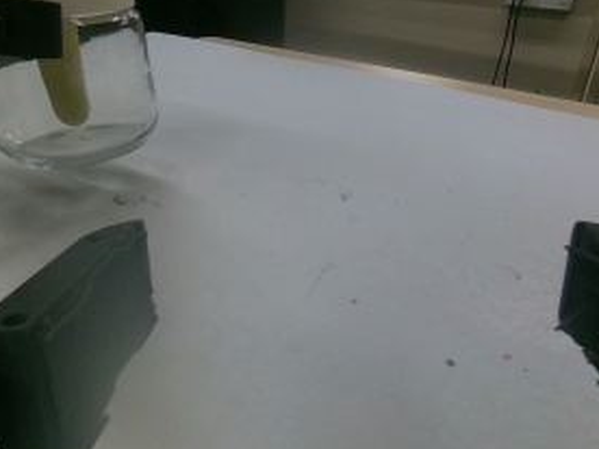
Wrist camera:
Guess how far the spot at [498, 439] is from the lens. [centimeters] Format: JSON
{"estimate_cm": 14.9}

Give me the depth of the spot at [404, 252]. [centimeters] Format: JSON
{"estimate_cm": 23.0}

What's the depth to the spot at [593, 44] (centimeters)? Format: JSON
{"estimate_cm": 122.2}

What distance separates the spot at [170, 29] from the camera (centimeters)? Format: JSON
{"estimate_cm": 102.3}

